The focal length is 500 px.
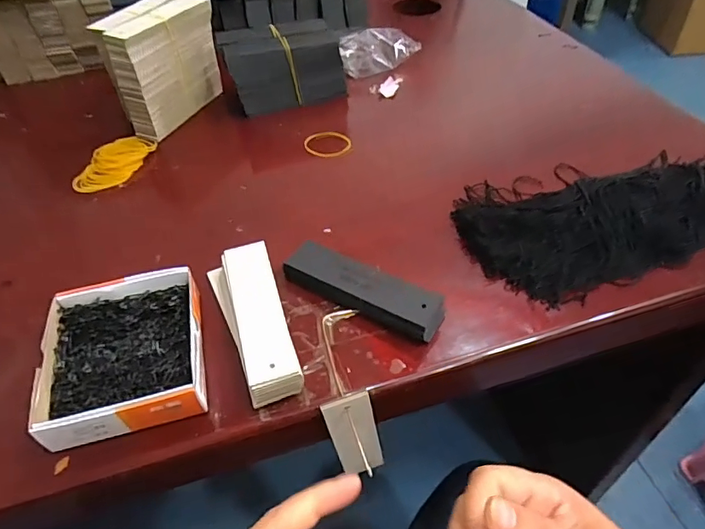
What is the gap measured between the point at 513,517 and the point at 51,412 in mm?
283

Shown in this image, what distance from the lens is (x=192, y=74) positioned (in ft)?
1.89

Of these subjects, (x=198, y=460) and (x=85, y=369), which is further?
(x=198, y=460)

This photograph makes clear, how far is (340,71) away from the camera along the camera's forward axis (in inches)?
22.97

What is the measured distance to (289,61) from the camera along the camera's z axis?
0.55 metres

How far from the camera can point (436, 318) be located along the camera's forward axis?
1.179ft

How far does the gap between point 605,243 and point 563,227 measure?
0.03 m

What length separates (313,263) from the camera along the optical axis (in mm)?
389

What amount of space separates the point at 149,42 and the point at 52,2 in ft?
0.72

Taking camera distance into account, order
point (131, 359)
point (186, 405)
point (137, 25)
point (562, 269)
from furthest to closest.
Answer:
point (137, 25)
point (562, 269)
point (131, 359)
point (186, 405)

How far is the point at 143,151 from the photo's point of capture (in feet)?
1.75

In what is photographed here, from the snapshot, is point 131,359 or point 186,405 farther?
point 131,359

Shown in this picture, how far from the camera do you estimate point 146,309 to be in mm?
366

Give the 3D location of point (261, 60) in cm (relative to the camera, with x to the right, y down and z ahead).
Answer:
(-9.9, -22.2, 53.9)

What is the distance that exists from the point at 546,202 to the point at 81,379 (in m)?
0.38

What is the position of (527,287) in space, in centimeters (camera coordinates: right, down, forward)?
(13.5, 1.8, 38.4)

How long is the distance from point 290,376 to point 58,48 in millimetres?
602

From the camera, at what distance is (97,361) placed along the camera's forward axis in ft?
1.11

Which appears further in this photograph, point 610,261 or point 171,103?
point 171,103

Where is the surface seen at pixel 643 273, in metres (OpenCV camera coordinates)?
(0.227, 0.007, 0.387)

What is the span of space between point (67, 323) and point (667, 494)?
106.0cm

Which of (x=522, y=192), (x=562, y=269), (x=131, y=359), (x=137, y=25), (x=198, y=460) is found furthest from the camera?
(x=198, y=460)

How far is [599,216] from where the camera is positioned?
0.41m
